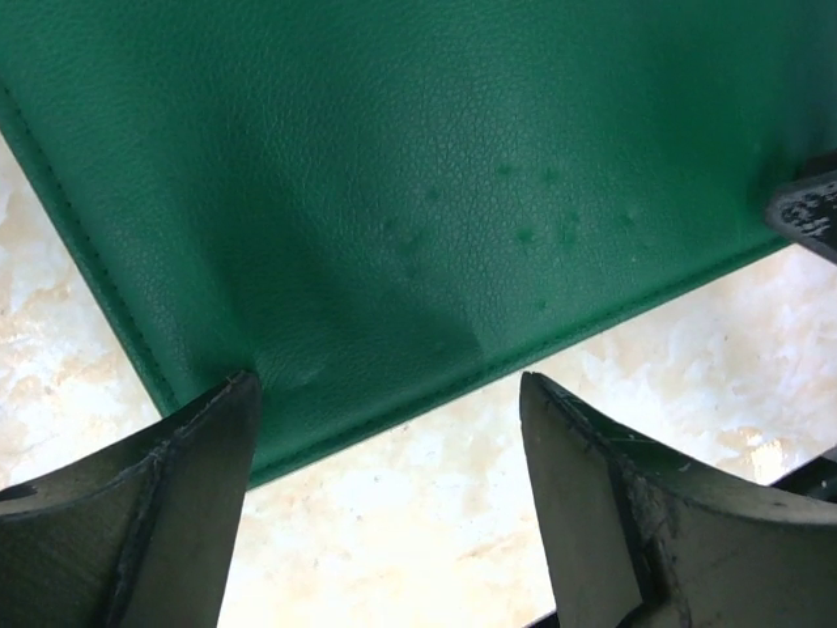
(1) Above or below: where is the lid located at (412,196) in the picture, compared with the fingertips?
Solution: above
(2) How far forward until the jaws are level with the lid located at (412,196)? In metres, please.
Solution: roughly 0.032 metres
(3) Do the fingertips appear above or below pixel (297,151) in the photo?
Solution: below
